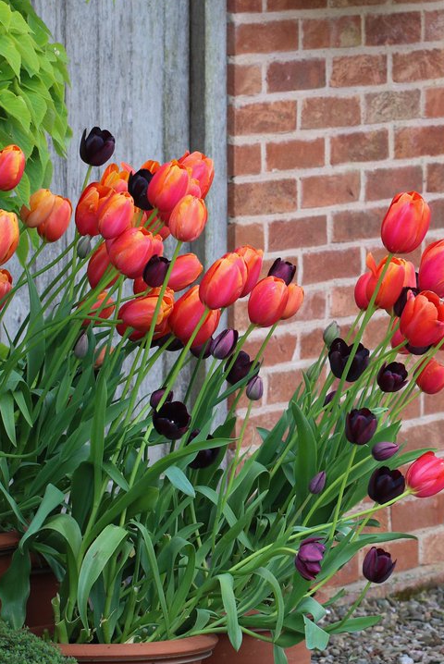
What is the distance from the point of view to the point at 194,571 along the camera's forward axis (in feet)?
17.8

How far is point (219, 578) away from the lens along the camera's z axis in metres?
5.30

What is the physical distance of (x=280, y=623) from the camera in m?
5.31

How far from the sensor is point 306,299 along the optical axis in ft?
27.2

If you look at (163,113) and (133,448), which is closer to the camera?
(133,448)

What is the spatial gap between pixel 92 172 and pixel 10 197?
5.34ft

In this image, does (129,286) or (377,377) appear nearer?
(377,377)

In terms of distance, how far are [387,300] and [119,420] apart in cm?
83

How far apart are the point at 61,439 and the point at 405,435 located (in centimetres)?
307

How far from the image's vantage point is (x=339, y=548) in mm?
5517

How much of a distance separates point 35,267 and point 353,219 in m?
1.17

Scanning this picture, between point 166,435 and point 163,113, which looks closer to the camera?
point 166,435

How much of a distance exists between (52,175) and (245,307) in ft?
4.34

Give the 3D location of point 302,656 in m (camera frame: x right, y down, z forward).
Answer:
(0.16, 0.65, 6.01)

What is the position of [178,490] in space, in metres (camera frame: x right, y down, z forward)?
(-0.08, 0.31, 5.78)

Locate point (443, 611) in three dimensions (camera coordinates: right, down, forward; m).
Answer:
(0.64, 0.81, 8.71)

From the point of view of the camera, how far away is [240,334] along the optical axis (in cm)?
802

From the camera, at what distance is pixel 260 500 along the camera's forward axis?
18.7 ft

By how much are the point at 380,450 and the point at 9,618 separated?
764mm

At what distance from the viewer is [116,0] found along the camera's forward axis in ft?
25.8

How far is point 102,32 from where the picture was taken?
25.7 feet
